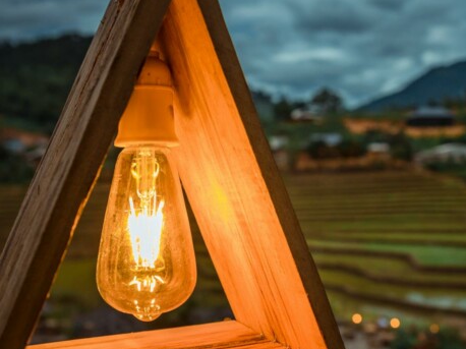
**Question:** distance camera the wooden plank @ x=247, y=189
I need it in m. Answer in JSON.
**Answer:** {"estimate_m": 0.544}

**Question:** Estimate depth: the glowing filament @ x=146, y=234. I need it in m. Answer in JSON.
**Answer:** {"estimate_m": 0.577}

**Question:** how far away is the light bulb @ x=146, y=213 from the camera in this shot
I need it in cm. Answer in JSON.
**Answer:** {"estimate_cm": 57.8}

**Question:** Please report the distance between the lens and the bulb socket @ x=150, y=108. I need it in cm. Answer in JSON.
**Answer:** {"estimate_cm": 55.3}

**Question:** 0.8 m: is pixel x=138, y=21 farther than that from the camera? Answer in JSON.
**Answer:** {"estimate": false}

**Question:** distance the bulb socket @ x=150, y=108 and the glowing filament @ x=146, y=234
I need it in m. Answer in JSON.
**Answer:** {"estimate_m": 0.091}

